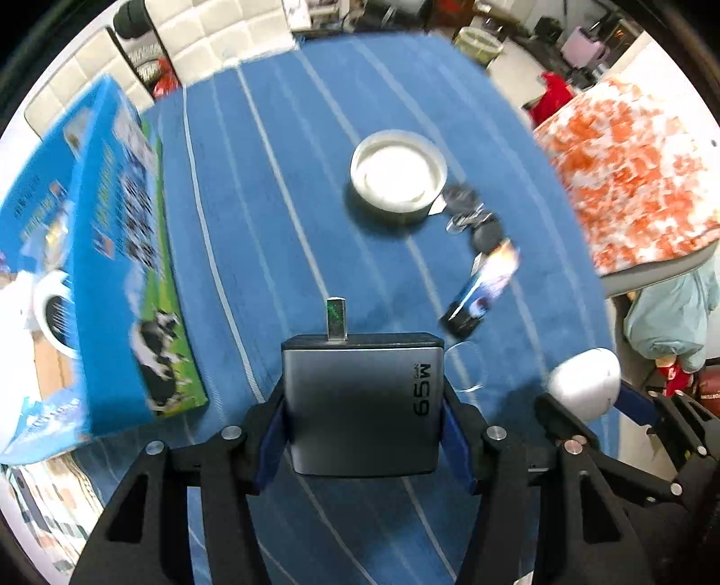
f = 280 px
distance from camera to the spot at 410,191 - 16.7 cm
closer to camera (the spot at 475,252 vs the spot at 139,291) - The spot at 139,291
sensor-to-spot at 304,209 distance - 18.4 cm
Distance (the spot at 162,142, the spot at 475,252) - 30.6 cm
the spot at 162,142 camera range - 18.3 cm
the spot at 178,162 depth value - 18.2 cm
